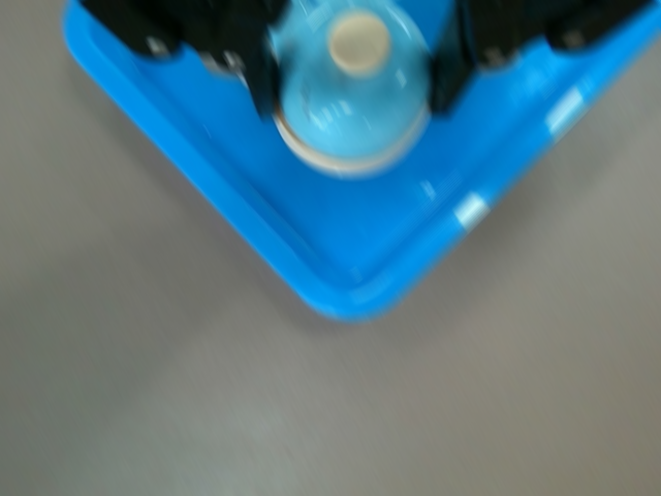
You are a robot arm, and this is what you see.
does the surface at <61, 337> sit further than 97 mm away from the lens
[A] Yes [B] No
[A]
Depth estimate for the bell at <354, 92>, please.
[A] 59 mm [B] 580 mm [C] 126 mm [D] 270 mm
[C]
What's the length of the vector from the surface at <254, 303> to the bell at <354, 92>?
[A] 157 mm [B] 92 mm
[A]
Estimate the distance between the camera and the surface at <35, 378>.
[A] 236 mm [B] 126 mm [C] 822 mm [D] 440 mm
[A]
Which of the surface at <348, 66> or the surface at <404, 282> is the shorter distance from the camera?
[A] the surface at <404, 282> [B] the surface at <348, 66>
[B]
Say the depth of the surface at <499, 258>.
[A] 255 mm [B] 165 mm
[A]
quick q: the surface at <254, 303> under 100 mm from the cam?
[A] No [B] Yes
[A]
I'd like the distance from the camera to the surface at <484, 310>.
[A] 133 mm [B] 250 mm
[B]
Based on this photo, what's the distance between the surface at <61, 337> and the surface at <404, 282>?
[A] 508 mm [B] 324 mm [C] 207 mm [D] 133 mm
[C]
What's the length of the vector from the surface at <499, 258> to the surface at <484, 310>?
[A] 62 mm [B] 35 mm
[B]
